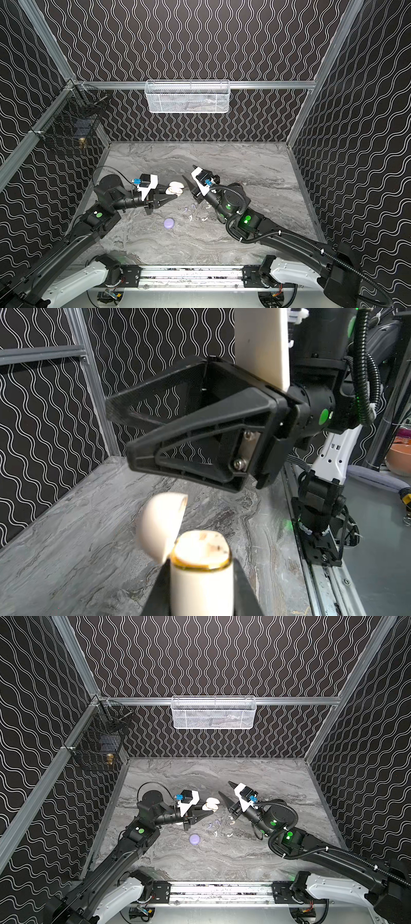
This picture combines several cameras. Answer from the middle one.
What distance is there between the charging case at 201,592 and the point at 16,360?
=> about 69.6 cm
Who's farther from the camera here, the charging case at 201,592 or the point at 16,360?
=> the point at 16,360
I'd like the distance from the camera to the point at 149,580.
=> about 41.6 cm
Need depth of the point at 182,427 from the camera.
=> about 10.2 cm
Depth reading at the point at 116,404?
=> about 12.7 cm
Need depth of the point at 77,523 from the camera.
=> about 55.3 cm
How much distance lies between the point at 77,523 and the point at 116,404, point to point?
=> about 55.7 cm
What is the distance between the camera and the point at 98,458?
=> about 83.8 cm
